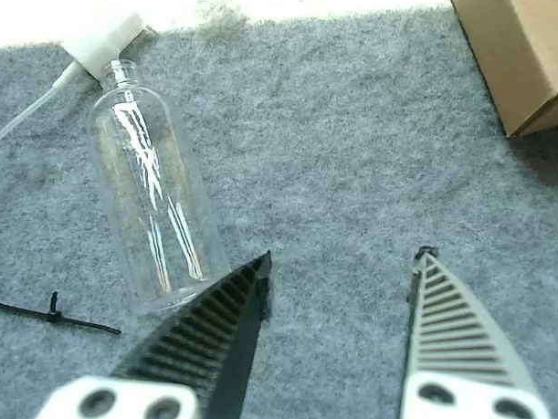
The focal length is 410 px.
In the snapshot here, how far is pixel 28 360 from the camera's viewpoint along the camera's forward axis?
19.3 cm

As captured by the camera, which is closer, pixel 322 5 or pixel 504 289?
pixel 504 289

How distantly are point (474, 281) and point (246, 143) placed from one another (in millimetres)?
118

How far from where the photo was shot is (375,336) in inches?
6.80

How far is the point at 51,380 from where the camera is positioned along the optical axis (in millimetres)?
190

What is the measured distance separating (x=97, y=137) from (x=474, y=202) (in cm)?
16.8

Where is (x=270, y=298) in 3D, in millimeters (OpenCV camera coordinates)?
(-4, 39, 182)

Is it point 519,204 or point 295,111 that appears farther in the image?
point 295,111

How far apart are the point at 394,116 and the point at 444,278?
97 millimetres

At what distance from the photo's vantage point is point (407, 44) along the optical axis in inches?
7.65

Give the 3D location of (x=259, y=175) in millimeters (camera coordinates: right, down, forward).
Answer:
(-9, -16, 193)

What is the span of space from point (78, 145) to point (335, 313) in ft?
0.497

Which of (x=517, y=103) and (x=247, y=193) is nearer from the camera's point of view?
(x=517, y=103)

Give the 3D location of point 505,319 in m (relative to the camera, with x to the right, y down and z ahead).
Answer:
(0.092, 0.044, 0.167)

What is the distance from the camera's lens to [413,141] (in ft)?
0.608

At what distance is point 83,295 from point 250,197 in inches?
3.58

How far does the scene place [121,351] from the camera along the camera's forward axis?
18.8 cm

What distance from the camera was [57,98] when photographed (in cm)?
21.9

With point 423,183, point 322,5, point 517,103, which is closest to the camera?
point 517,103

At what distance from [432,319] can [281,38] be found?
0.518 feet

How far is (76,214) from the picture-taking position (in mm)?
204

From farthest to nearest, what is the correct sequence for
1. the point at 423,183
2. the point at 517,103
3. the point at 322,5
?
the point at 322,5
the point at 423,183
the point at 517,103

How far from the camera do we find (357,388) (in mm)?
170
